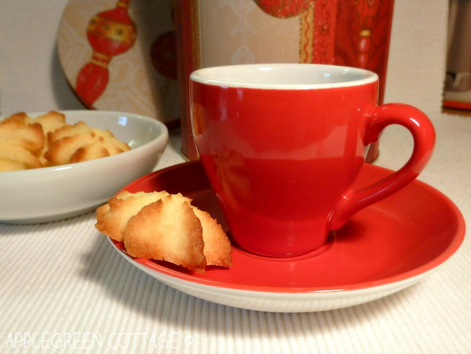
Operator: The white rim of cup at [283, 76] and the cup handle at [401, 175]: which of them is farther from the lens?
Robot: The white rim of cup is further.
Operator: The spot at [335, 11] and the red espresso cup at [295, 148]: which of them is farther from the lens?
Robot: The spot at [335, 11] is further.
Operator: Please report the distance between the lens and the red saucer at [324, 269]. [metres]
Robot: The depth is 0.208 m.
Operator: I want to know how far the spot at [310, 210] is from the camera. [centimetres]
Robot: Roughly 21.3 cm.
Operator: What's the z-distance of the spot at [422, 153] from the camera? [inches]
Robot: About 8.0 in from the camera.
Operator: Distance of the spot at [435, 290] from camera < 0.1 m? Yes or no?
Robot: No.
